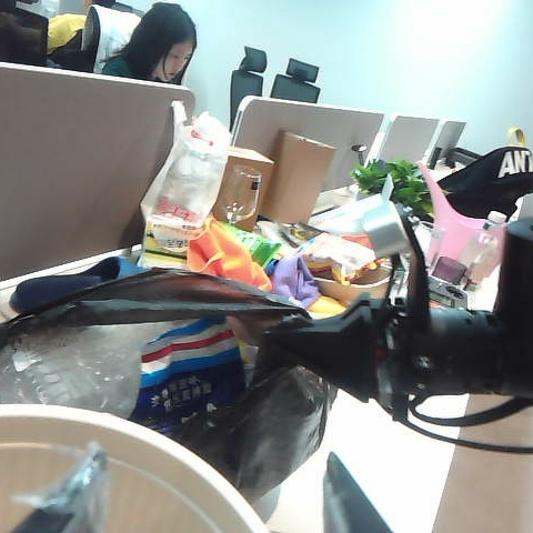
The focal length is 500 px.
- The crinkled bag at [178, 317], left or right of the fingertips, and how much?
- 61 mm left
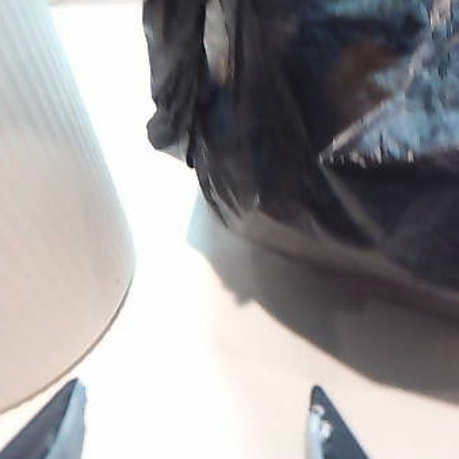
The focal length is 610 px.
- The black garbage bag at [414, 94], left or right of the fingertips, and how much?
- 64 mm right
